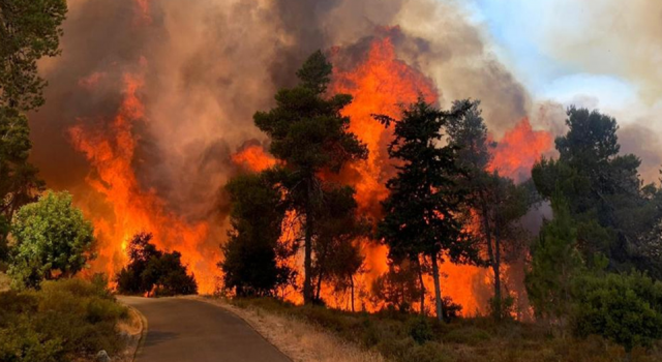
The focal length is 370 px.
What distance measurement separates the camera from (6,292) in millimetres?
15828

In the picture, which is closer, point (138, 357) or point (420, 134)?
point (138, 357)

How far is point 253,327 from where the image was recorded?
56.0ft

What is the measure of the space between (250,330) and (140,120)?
60694 mm

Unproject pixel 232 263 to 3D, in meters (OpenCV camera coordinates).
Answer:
(-8.83, 7.39, 33.31)

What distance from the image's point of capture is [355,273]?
4747 cm

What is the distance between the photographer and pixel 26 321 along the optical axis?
9.62 m

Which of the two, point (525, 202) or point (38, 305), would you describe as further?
point (525, 202)

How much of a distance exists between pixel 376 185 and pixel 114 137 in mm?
44734

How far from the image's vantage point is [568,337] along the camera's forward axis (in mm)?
17641

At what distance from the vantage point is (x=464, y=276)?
69.3 m

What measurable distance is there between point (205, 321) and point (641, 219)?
1300 inches

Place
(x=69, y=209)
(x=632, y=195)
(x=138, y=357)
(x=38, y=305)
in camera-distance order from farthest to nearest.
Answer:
(x=632, y=195)
(x=69, y=209)
(x=38, y=305)
(x=138, y=357)

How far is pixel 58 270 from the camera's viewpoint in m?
22.2

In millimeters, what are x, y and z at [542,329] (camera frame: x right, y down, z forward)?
(13069, 9198, 23000)

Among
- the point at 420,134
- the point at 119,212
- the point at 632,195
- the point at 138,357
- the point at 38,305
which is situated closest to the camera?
the point at 138,357

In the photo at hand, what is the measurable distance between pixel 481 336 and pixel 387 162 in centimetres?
4532

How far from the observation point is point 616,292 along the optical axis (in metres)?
16.3

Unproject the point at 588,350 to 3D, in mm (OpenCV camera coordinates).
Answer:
(10202, 6736, 14742)

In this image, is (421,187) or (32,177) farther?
(32,177)

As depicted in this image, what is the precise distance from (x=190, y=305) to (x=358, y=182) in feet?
128

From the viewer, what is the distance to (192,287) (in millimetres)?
50688

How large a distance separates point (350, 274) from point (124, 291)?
31991 mm
